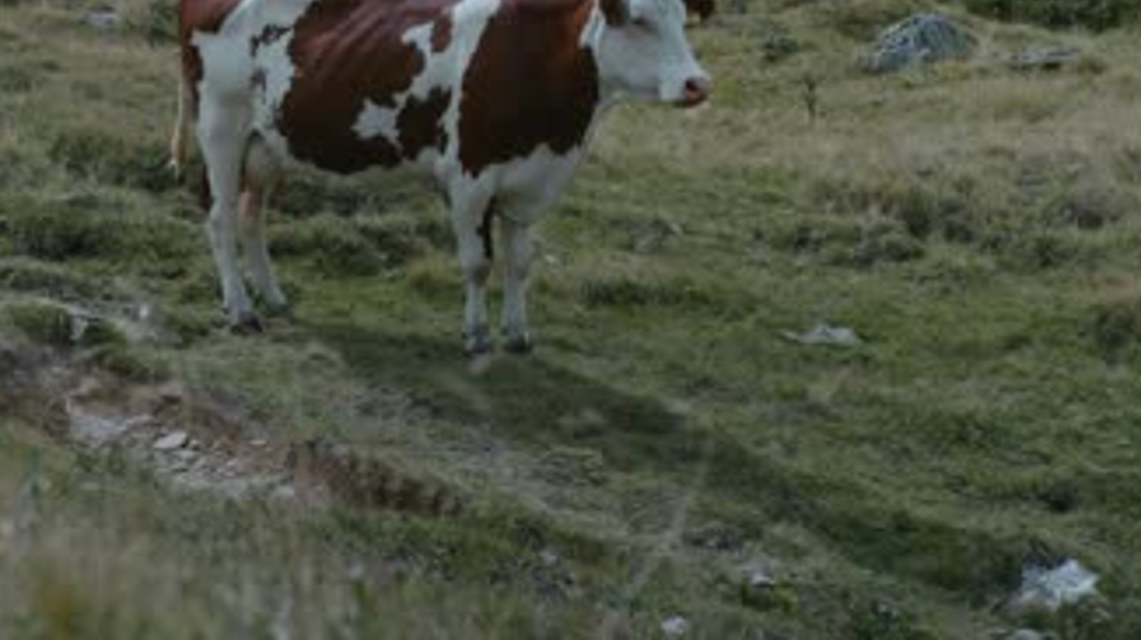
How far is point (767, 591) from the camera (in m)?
8.23
